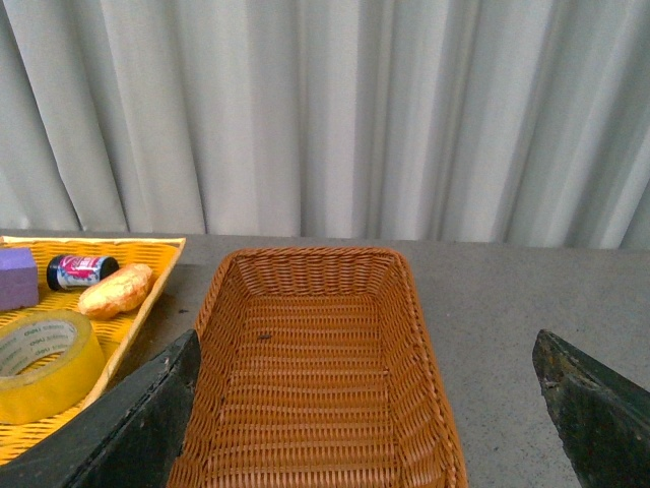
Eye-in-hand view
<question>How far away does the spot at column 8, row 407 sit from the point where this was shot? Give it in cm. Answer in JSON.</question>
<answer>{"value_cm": 36.6}</answer>
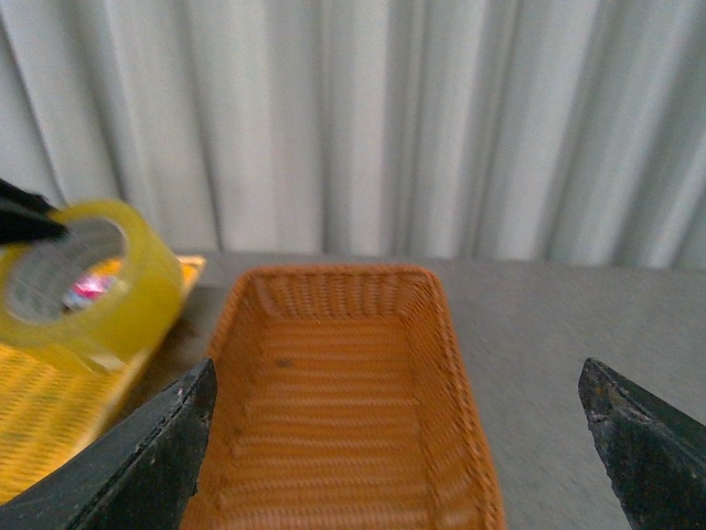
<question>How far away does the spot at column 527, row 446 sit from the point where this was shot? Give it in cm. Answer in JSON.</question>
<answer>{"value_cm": 39.9}</answer>
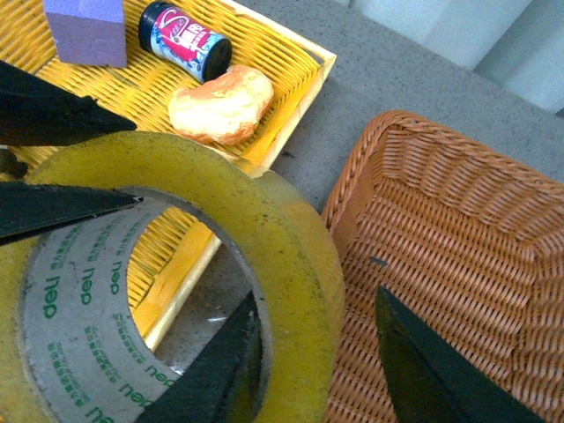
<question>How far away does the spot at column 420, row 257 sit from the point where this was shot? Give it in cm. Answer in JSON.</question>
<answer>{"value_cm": 31.5}</answer>
